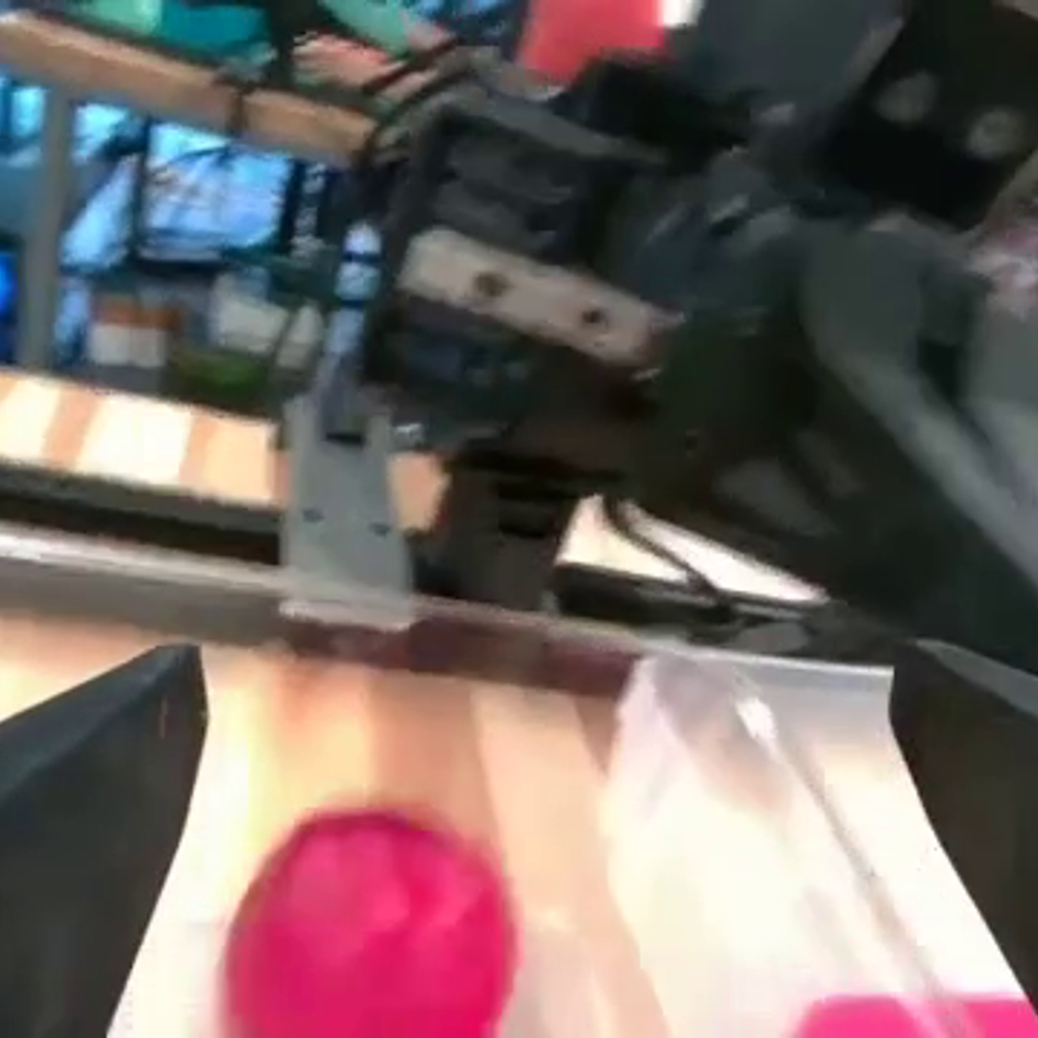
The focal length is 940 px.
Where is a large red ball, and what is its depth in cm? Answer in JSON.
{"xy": [376, 941], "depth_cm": 20.1}
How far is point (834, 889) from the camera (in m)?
0.22
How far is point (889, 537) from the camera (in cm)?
13.5
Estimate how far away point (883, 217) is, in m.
0.19
